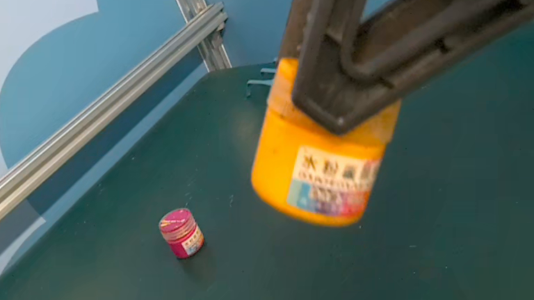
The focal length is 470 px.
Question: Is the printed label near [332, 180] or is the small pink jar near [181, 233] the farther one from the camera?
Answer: It would be the small pink jar.

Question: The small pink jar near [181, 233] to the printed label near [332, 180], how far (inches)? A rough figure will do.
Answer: 14 inches or so.

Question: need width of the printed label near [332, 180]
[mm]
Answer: Maybe 17 millimetres.

